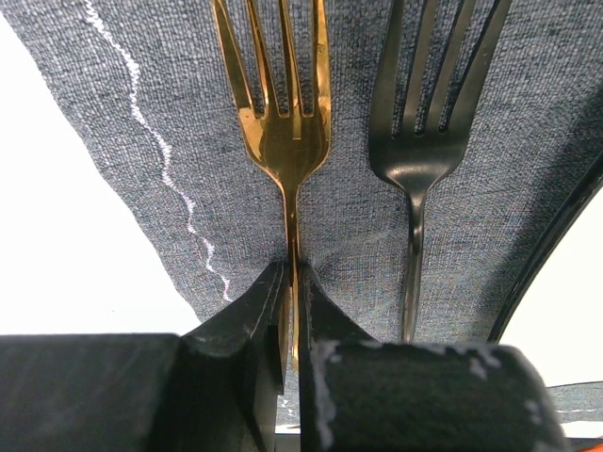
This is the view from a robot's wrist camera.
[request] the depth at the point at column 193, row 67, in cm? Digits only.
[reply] 8.7
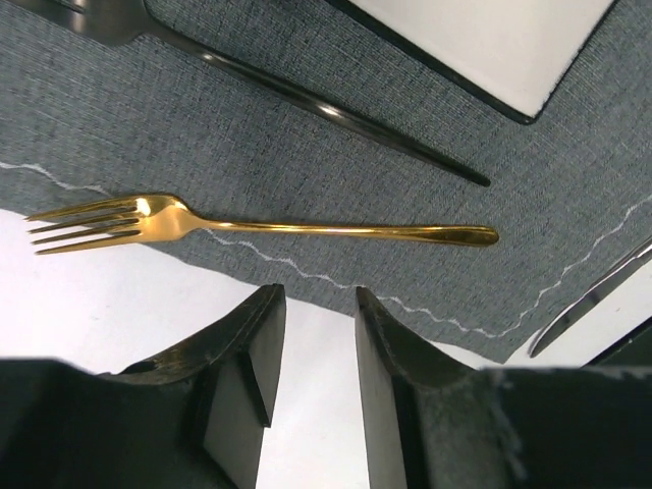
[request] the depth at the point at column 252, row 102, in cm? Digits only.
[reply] 15.6
